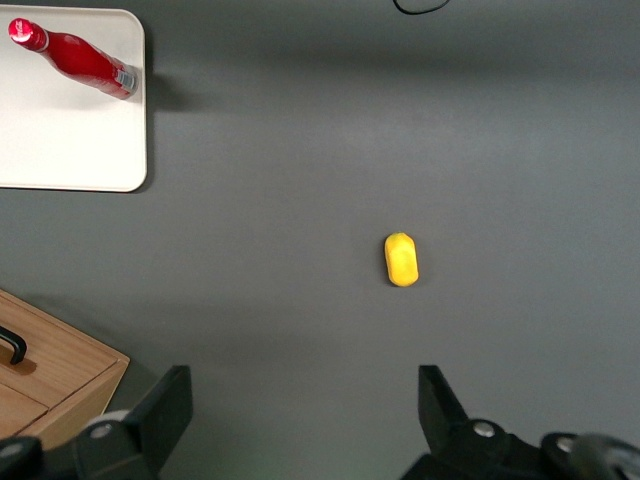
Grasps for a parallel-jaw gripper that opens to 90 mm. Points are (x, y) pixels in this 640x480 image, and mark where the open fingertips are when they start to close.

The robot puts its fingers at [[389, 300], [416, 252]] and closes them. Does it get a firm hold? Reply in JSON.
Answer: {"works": false, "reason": "slips"}

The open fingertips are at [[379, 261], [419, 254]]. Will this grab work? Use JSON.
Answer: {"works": true}

